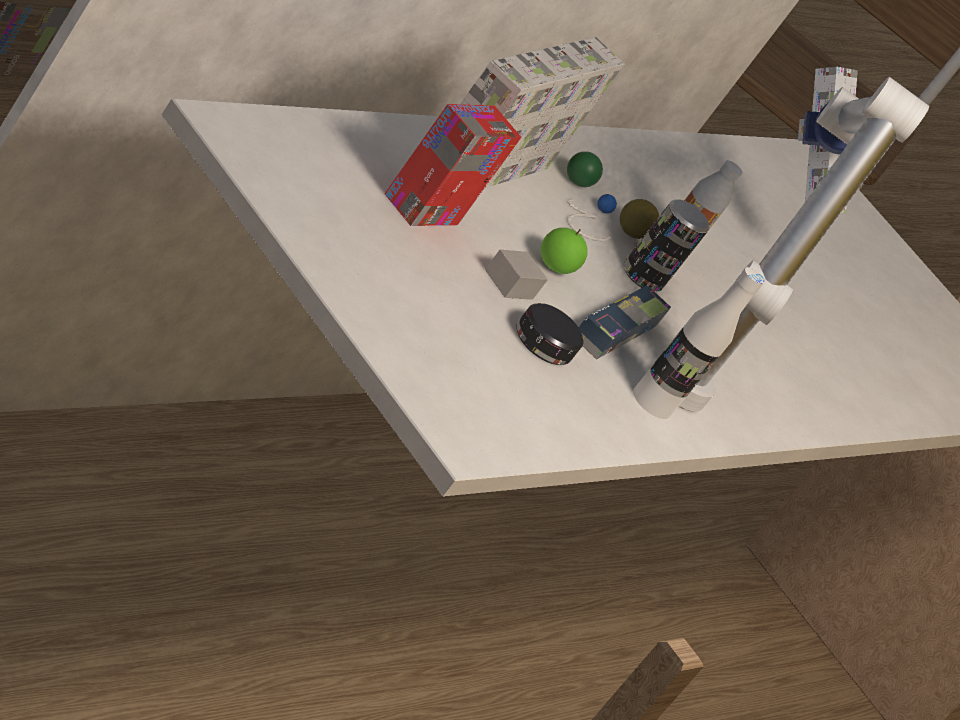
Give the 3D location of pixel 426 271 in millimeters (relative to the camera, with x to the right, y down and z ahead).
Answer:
(-68, -113, 3458)

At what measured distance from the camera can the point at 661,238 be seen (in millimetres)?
3726

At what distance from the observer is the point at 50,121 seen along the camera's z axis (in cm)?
364.2

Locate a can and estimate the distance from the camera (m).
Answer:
(549, 334), 3.440 m

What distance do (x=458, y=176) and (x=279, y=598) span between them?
3.045 feet

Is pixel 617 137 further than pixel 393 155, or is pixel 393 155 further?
pixel 617 137

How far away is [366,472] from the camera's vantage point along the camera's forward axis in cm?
454.0

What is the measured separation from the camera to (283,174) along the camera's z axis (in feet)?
11.272

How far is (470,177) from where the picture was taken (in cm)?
352.0

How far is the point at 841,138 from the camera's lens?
3646 millimetres

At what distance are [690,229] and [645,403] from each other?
0.317m

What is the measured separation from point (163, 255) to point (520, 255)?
71.9 cm

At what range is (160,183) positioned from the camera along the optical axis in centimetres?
389.7

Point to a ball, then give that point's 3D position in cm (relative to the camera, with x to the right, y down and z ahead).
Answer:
[638, 217], at (22.4, -20.1, 383.0)

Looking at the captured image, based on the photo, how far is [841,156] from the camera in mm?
3481

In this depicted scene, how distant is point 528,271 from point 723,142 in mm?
878

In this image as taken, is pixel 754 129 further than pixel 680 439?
Yes

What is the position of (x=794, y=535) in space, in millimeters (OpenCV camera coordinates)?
(580, 323, 5000)

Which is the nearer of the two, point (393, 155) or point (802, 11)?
point (393, 155)
